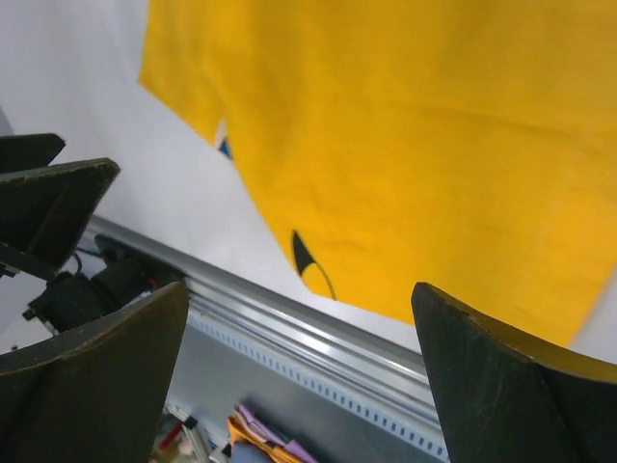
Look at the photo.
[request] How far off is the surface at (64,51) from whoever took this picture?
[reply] 39.6 centimetres
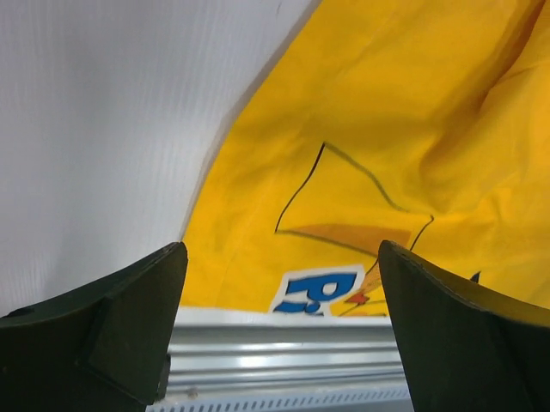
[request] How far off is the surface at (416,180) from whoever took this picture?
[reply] 27.9 centimetres
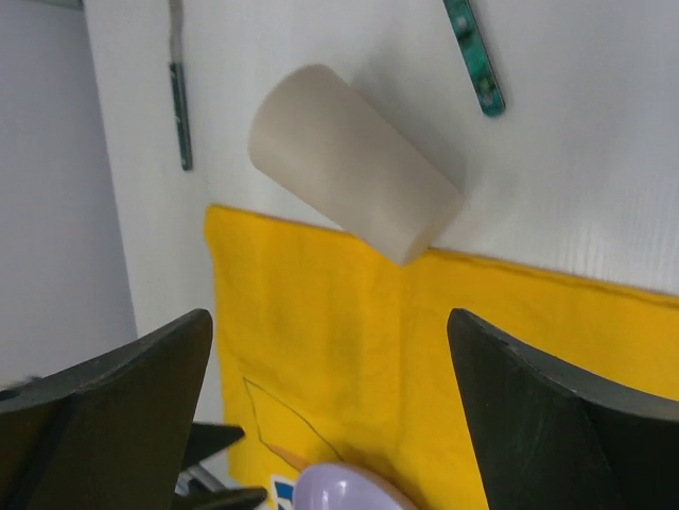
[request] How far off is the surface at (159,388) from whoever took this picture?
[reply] 10.4 centimetres
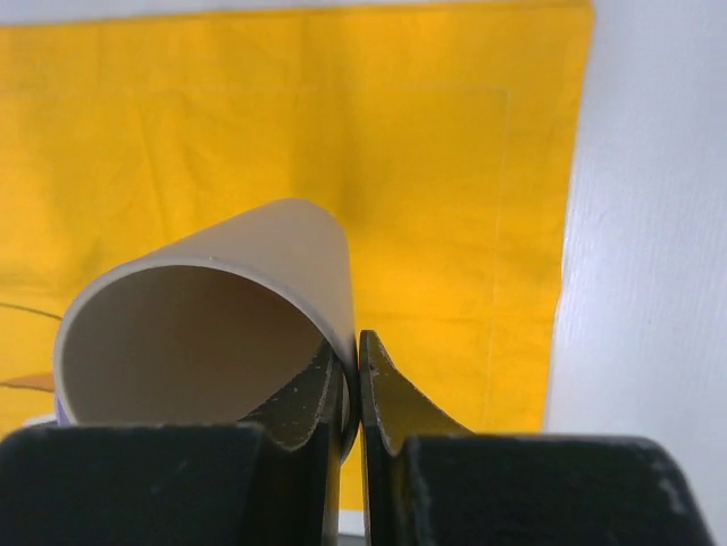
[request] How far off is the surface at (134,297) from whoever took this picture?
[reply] 15.9 centimetres
